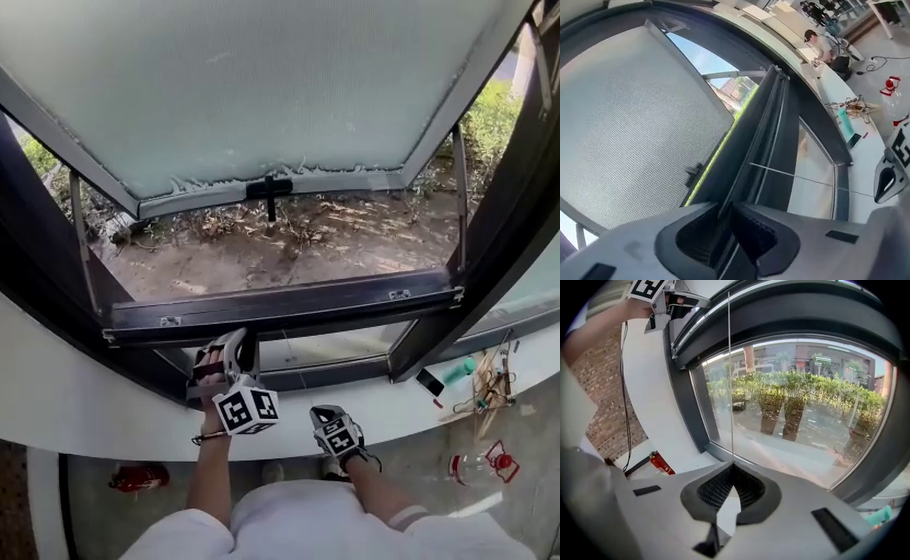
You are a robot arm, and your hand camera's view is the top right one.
Tell me: pixel (657, 75) or pixel (653, 207), which is nearer the camera?
1. pixel (657, 75) 2. pixel (653, 207)
=> 2.
Does pixel (668, 162) appear deeper in the image than pixel (687, 145)?
1. Yes 2. No
=> 2.
what depth is pixel (643, 170) at
1. 28.9 cm 2. 14.1 cm 3. 6.8 cm
=> 1.
Check if pixel (726, 115) is closer to camera than pixel (739, 69).
1. No 2. Yes
=> 1.
How far off is pixel (657, 75) from pixel (643, 170)?
1. 19.2 cm 2. 40.2 cm
=> 2.
